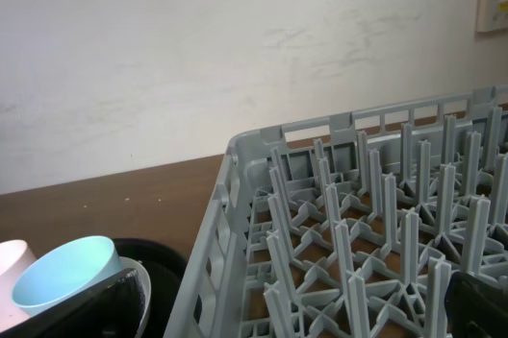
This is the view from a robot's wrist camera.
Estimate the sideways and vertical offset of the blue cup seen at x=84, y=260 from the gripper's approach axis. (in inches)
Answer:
left 8 inches and down 5 inches
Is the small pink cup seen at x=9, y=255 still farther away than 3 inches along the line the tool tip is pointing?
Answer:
yes
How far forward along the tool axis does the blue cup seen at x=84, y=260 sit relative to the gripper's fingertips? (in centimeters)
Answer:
15 centimeters
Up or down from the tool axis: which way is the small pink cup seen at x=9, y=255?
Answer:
down
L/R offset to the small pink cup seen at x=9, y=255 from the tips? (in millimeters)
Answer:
left 273 millimeters
